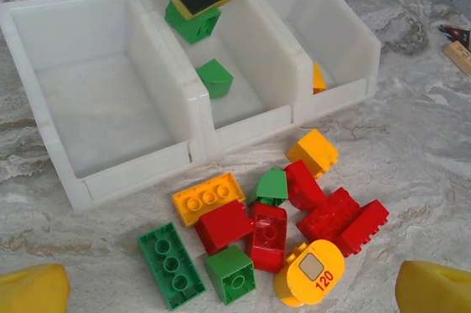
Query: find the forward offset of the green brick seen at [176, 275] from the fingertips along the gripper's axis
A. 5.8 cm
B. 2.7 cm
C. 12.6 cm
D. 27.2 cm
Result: C.
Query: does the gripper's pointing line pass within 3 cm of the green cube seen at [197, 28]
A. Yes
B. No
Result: B.
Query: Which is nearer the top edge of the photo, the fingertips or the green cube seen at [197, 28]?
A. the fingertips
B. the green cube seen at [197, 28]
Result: B.
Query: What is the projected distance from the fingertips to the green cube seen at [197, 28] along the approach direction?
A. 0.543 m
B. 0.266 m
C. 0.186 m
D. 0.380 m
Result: B.
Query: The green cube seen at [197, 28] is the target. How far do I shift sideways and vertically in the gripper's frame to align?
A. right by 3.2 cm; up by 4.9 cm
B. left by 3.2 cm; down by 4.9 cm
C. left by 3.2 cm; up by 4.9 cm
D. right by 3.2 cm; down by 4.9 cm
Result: C.
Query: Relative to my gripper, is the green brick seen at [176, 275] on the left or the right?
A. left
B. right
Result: A.
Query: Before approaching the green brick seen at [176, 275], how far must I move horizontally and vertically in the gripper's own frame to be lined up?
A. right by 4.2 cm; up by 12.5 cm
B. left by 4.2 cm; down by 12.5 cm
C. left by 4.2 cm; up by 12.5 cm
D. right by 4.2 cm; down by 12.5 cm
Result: B.
